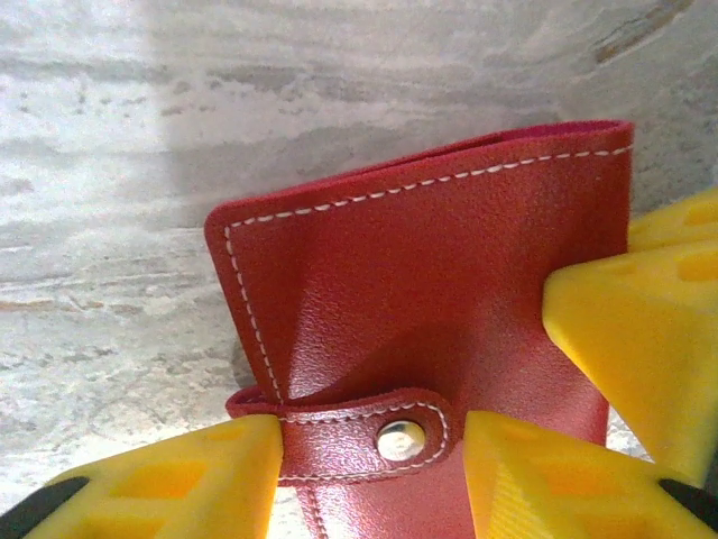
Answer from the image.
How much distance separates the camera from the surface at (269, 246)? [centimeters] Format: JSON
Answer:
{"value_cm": 7.3}
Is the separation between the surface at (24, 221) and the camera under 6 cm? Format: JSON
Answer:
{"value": false}
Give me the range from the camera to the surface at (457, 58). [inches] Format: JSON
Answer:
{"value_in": 3.1}
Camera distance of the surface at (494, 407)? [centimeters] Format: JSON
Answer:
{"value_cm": 9.4}
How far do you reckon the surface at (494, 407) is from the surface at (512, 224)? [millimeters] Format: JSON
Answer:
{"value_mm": 41}
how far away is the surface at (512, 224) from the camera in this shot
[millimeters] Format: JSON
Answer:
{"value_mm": 79}
